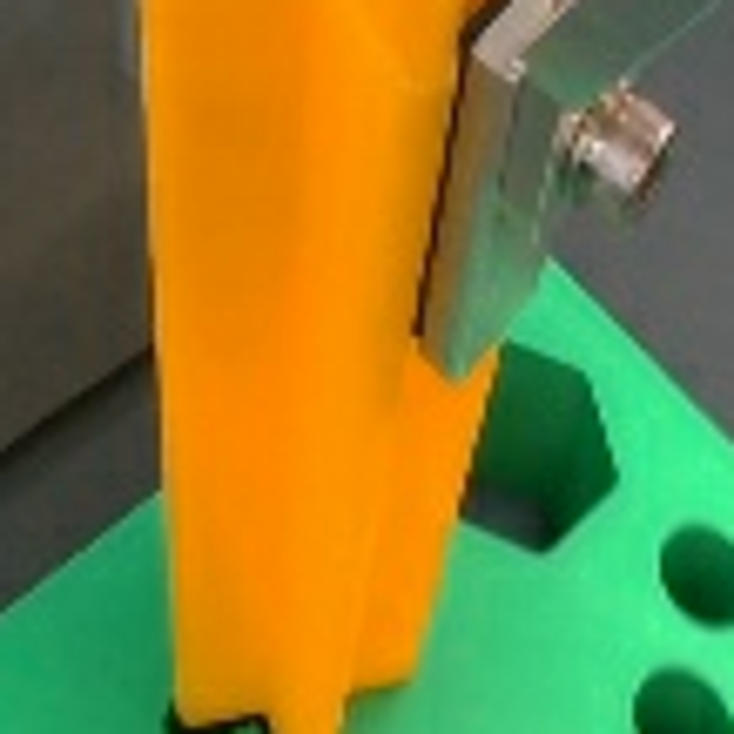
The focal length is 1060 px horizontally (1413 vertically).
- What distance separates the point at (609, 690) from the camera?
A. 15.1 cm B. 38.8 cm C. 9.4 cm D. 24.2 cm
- D
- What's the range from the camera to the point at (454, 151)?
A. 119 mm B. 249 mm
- A
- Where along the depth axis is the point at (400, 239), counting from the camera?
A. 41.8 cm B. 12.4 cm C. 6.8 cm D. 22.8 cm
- B
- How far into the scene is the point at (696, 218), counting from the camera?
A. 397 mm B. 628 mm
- A
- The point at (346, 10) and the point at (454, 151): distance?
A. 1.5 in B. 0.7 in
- B
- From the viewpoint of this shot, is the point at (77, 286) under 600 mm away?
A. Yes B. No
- A
